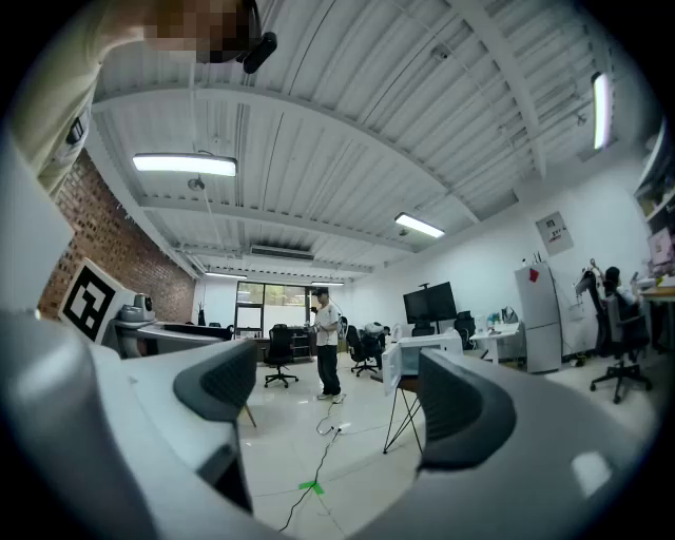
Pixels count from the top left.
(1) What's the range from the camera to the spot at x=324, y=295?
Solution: 77.4 inches from the camera.
